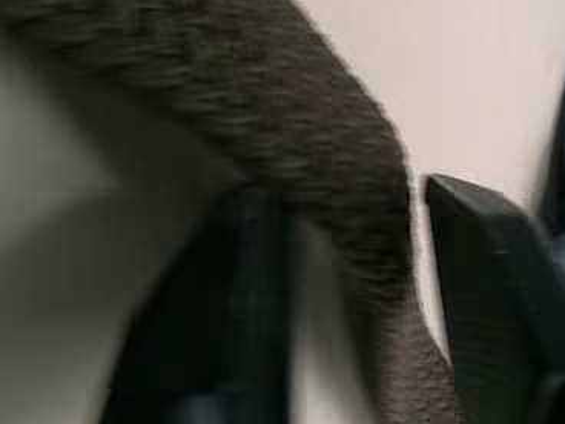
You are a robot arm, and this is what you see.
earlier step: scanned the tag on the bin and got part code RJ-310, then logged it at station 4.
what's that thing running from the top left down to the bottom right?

it looks like a thick strip of dark brown woven material, maybe a strap or band.

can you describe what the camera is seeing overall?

it's a blurry close-up with a textured brown band curving across a pale, plain background. dark gripper fingers come in from the lower part of the view, and there's a soft shadow on the left.

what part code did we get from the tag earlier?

the part code was RJ-310.

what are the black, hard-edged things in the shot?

they look like the gripper's own fingers.

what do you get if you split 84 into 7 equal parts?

each part is 12.

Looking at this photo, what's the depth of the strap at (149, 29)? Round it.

6 cm

